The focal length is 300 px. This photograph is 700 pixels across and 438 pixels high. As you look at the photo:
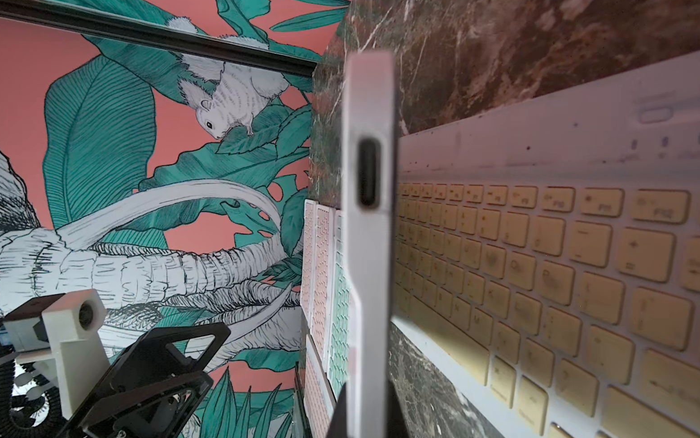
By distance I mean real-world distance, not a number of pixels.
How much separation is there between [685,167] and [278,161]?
73.9 cm

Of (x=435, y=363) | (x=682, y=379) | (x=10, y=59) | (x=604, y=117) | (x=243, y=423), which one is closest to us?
(x=682, y=379)

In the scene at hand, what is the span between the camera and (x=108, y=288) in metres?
0.680

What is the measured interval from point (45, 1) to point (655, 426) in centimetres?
95.7

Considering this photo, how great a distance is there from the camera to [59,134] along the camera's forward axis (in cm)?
63.2

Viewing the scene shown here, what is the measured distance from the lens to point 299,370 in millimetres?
735

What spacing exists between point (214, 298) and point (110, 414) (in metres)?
0.542

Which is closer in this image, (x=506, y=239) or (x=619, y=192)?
(x=619, y=192)

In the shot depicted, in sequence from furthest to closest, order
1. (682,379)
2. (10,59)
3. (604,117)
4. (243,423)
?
1. (243,423)
2. (10,59)
3. (604,117)
4. (682,379)

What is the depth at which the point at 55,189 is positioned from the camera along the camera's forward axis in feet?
2.094

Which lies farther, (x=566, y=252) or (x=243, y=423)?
(x=243, y=423)

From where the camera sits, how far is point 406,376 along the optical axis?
0.796 feet

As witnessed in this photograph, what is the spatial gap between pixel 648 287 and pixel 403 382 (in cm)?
19.7

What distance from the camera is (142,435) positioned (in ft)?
0.789

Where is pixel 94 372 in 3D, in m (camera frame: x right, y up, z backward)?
(-0.219, -0.122, -0.268)

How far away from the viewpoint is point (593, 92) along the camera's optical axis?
108 millimetres

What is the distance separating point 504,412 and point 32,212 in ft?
2.839

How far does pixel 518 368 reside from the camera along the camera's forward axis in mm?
135

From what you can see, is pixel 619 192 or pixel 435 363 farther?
pixel 435 363

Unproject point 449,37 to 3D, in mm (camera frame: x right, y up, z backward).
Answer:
(69, 115, -204)

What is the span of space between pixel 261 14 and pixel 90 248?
1.878 ft

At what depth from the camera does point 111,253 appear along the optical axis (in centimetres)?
67.6

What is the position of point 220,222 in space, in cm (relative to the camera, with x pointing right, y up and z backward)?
(-30.6, -0.8, -73.5)
